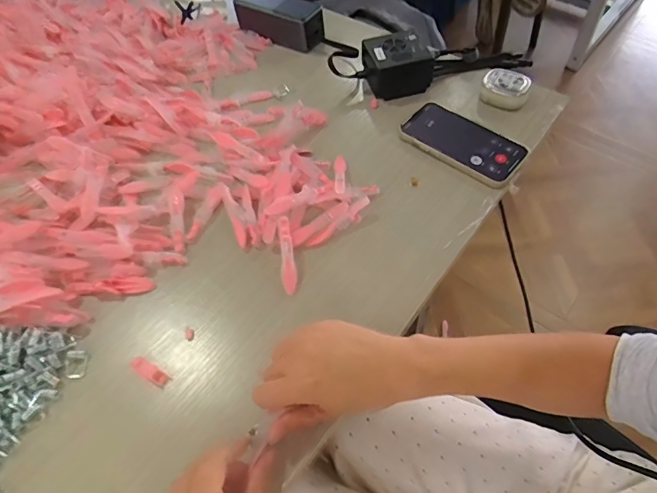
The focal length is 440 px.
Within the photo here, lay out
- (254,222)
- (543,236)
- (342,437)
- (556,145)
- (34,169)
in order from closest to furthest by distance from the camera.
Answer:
(342,437)
(254,222)
(34,169)
(543,236)
(556,145)

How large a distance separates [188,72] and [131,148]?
0.16 metres

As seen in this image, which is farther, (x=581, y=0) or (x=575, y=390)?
(x=581, y=0)

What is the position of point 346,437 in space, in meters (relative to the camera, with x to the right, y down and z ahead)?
(0.017, 0.173, 0.402)

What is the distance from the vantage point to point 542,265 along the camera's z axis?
130.2 cm

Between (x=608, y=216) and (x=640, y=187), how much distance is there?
0.20 meters

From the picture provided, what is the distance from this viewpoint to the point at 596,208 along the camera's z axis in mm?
1382

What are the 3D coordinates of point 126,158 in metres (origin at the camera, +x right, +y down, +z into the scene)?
(-0.231, -0.101, 0.537)

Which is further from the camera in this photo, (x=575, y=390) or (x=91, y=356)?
(x=91, y=356)

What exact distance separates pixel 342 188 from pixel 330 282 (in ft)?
0.33

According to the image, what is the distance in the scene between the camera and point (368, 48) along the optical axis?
0.56 meters

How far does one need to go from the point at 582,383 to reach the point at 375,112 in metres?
0.39

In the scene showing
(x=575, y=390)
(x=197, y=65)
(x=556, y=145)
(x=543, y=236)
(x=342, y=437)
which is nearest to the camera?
(x=575, y=390)

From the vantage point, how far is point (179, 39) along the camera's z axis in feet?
2.19

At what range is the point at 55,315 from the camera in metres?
0.43

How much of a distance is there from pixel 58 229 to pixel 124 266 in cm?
8.4

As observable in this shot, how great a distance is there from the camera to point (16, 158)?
0.56 metres

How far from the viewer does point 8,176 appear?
0.55 meters

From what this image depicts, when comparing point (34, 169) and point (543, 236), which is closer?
point (34, 169)

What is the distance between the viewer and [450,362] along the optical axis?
1.086 feet

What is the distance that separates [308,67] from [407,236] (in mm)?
308

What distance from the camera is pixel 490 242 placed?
4.101 feet

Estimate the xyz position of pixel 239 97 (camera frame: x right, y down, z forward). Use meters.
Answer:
(-0.113, -0.192, 0.588)
